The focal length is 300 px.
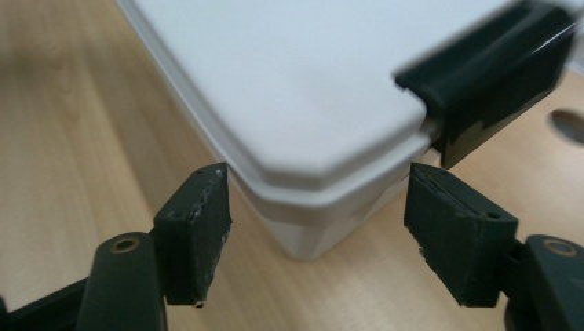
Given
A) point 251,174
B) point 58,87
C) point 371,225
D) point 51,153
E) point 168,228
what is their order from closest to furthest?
point 168,228 → point 251,174 → point 371,225 → point 51,153 → point 58,87

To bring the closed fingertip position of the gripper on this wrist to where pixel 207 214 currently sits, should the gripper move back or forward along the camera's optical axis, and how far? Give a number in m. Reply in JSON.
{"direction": "back", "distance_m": 0.034}

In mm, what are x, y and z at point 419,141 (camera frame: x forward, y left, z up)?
(143, -61, 11)

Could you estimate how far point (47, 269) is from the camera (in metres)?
0.20

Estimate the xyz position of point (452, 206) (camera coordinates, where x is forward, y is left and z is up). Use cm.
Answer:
(7.6, -4.1, -1.0)

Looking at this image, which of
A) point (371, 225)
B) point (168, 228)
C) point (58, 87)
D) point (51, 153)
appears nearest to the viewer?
point (168, 228)

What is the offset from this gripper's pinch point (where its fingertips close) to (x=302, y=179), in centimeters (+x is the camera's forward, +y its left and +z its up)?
(1.2, 0.4, 0.0)

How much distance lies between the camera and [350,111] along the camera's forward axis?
0.14 meters

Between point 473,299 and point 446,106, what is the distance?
3.56 inches

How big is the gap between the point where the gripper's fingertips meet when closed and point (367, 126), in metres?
0.04

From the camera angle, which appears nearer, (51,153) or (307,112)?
(307,112)

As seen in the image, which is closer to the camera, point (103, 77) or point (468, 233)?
point (468, 233)

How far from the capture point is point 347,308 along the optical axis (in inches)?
7.86

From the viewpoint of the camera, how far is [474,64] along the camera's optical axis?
14.3 centimetres

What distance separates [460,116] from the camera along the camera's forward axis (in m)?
0.14

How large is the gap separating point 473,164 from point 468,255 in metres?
0.23

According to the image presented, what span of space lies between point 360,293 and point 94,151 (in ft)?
0.81

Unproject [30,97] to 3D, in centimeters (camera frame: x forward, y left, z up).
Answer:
(29.0, 25.4, 6.6)

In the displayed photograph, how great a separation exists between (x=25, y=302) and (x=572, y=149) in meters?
0.46

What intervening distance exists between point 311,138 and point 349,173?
22 millimetres

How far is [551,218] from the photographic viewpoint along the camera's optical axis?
24.2 centimetres

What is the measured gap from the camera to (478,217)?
69 millimetres

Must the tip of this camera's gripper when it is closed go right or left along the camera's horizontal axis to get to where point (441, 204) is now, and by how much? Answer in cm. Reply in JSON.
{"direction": "right", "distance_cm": 3.2}

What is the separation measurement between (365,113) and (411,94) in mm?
26

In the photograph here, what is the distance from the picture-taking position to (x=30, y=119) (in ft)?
0.90

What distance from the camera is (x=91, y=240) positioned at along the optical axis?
21.6cm

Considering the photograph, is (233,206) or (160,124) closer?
(233,206)
